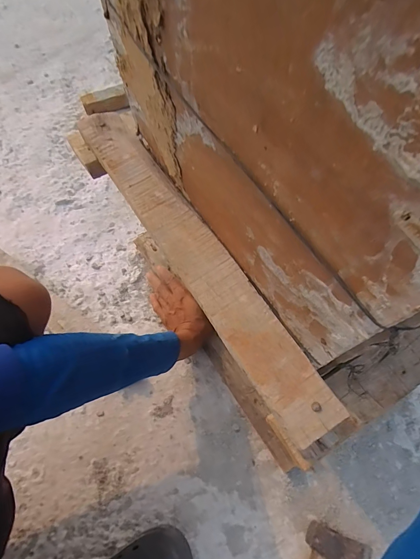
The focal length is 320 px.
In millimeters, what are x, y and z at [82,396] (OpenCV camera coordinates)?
(-146, 135, 367)

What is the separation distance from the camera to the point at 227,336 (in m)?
0.305

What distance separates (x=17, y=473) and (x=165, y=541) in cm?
26.8

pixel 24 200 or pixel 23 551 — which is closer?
pixel 23 551

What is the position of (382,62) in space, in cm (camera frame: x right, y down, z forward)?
(5.4, -6.8, 9.9)

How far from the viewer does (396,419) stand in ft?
1.738

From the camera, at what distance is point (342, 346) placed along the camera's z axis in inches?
9.16

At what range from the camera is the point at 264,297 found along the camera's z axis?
1.030 ft

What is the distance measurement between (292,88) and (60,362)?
322 millimetres

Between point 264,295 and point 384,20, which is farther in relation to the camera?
point 264,295

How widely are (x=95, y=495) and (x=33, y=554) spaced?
0.109 m

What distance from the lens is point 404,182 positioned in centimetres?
11.5

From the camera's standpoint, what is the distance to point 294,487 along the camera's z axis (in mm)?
495

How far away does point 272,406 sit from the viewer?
0.284 metres

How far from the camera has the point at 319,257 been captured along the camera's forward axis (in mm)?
194

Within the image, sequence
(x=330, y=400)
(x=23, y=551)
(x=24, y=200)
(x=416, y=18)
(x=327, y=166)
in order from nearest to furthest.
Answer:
(x=416, y=18), (x=327, y=166), (x=330, y=400), (x=23, y=551), (x=24, y=200)

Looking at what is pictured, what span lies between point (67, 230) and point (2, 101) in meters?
0.544

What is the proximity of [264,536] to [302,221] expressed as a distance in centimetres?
50.3

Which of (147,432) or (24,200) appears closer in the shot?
(147,432)

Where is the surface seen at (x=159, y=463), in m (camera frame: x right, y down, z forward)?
(-0.083, 0.301, 0.520)

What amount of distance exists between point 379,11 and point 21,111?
3.573 ft

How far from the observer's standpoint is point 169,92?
0.247m

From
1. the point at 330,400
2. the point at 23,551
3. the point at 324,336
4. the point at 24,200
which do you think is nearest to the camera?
the point at 324,336
